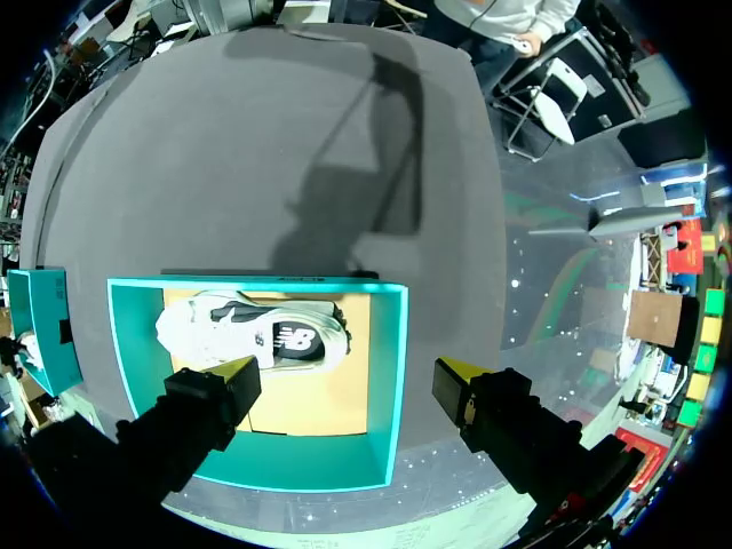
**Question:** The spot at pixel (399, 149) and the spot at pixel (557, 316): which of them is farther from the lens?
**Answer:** the spot at pixel (557, 316)

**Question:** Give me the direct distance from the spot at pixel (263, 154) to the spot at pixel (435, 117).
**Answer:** ~33.3 centimeters

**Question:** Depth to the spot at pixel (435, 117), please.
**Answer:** ~39.2 centimeters

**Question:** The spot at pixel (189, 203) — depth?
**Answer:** ~32.3 centimeters

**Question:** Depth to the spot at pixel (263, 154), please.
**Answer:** ~34.3 centimeters

